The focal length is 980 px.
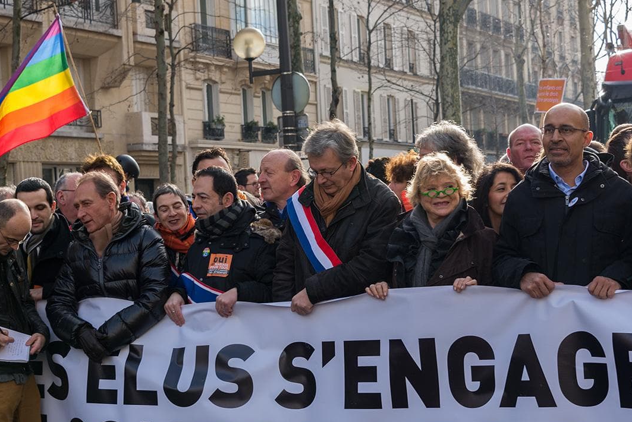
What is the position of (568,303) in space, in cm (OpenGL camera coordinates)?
(118, -43, -461)

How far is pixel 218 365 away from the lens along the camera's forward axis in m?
5.21

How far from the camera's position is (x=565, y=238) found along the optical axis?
15.3 feet

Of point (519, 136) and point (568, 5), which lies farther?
point (568, 5)

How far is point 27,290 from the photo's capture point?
539cm

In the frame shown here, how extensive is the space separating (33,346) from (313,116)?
1295 inches

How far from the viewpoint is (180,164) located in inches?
1167

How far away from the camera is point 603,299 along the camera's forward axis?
179 inches

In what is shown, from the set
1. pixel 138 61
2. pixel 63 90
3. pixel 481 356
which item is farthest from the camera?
pixel 138 61

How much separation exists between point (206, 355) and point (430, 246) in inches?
54.1

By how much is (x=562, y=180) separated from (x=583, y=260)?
0.40 meters

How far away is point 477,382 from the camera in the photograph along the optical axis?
186 inches

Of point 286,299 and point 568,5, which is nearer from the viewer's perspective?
point 286,299

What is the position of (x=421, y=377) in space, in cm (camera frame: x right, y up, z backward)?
(52, -81, -481)

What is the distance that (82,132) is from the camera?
25.6m

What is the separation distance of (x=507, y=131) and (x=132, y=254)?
55.0 meters

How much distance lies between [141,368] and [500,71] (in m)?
53.4

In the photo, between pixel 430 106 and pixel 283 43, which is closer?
pixel 283 43

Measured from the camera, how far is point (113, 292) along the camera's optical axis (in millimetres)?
5366

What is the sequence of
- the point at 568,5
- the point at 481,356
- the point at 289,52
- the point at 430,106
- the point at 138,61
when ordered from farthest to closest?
the point at 568,5 > the point at 430,106 > the point at 138,61 > the point at 289,52 > the point at 481,356

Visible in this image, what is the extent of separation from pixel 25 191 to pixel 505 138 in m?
51.9

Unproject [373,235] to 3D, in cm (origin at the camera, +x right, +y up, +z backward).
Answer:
(29, -12, -496)

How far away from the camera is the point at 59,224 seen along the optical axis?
19.6ft
